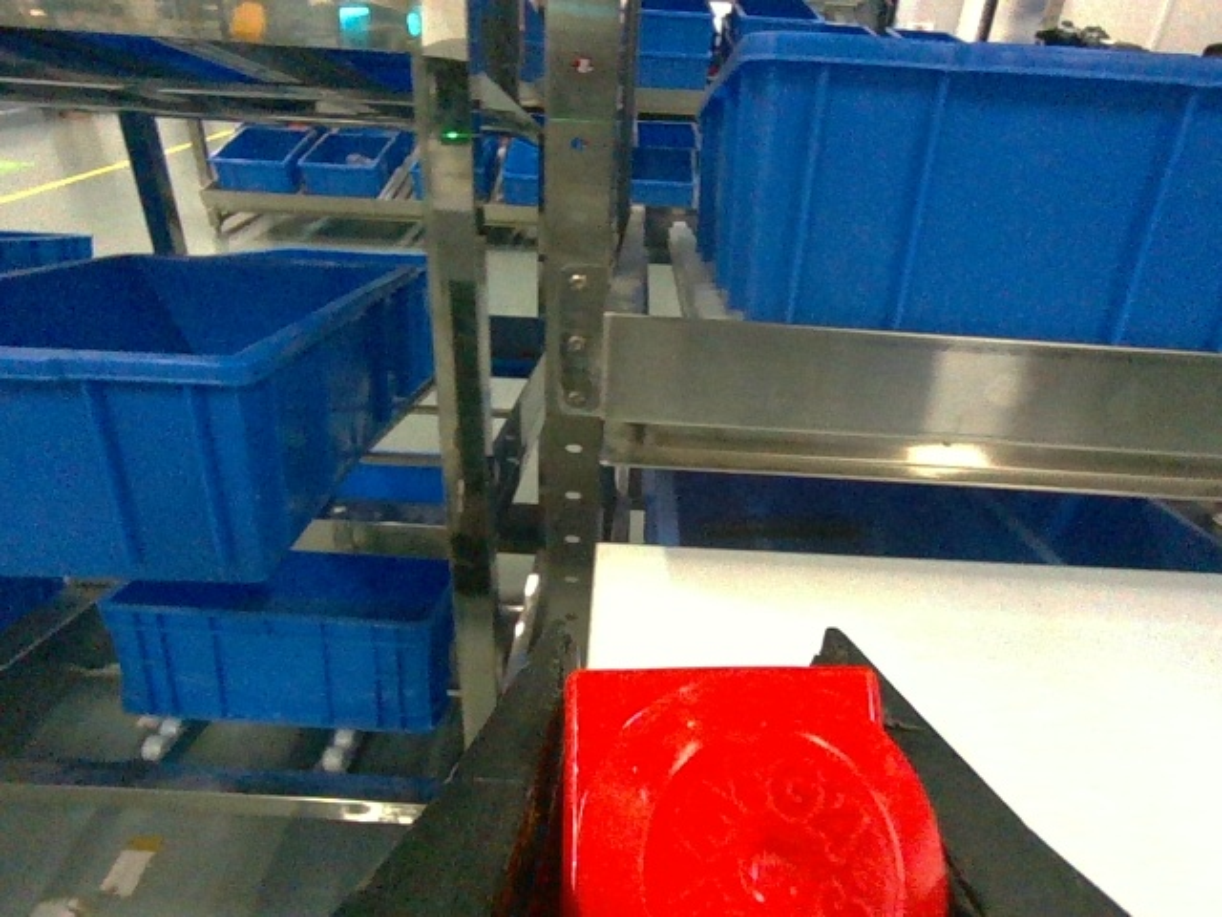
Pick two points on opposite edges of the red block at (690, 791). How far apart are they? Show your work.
True span: about 3.1 cm
Endpoints: (564, 791), (925, 791)
Span in the image = 925 - 564 = 361 px
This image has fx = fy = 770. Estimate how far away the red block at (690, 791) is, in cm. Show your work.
Distance from the camera = focal length * true span / span in the image = 770 * 3.1 / 361 = 6.6 cm
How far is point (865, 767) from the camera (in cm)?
6.4
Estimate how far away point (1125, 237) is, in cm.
42.5
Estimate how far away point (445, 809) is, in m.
0.06
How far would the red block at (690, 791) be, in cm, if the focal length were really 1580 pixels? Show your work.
Distance from the camera = focal length * true span / span in the image = 1580 * 3.1 / 361 = 13.6 cm
